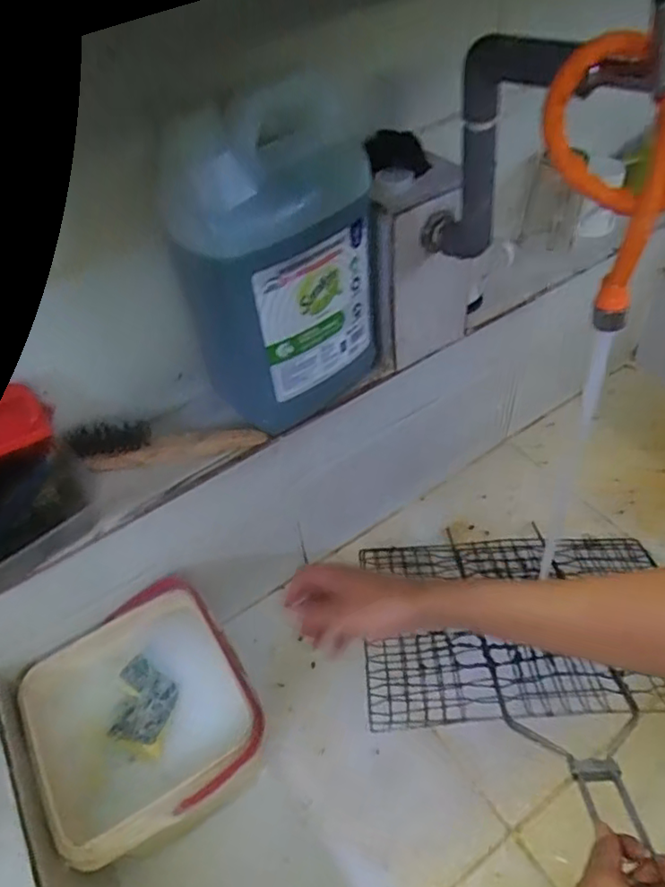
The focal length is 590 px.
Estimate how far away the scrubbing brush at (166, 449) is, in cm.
61.8
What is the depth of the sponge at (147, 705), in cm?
64.5
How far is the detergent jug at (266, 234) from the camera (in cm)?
55.1
